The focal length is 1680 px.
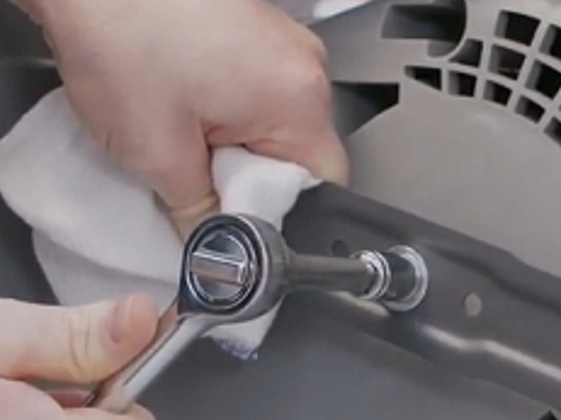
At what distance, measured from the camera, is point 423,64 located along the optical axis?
1.99 ft

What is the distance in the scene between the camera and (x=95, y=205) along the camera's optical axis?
610 mm

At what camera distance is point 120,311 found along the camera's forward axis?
1.64 feet

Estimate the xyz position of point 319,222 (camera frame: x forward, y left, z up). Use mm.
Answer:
(589, -14, -4)

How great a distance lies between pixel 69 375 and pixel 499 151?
0.17 meters

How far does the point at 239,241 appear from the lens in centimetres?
51

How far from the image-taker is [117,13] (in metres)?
0.58

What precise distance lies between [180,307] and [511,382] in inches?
4.5

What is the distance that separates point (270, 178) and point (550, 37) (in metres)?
0.11

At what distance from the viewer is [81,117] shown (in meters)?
0.61

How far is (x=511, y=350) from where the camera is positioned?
21.6 inches

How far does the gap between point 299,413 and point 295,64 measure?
135mm

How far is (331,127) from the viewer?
1.97ft

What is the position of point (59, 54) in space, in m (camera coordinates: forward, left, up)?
(0.60, 0.08, 0.05)

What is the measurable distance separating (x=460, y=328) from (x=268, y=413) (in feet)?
0.35

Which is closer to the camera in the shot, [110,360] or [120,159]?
[110,360]

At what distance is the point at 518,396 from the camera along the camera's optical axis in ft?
1.87

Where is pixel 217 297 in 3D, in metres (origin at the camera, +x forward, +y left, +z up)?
(0.51, 0.02, -0.03)

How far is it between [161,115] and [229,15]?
41 mm
